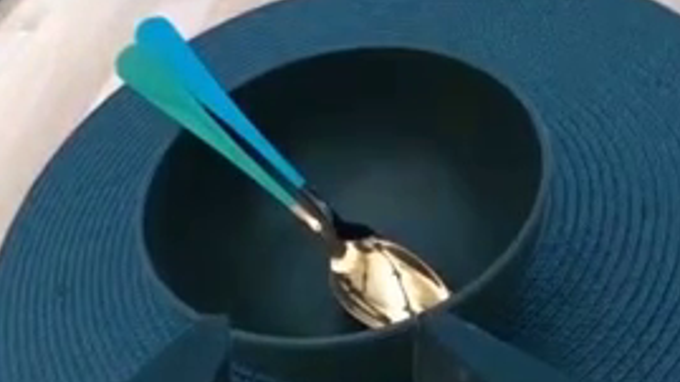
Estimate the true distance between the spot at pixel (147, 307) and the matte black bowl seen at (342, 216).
Roughly 9.8 centimetres

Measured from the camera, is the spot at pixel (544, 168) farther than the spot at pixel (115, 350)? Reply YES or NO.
NO

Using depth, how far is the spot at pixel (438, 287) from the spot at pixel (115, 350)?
Roughly 14.4 centimetres

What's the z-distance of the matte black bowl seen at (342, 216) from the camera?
Roughly 35.2 centimetres

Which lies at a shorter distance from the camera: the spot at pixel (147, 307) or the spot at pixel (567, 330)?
The spot at pixel (567, 330)

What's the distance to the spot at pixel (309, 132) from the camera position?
Roughly 35.7 centimetres

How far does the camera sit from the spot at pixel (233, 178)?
Roughly 34.0 centimetres

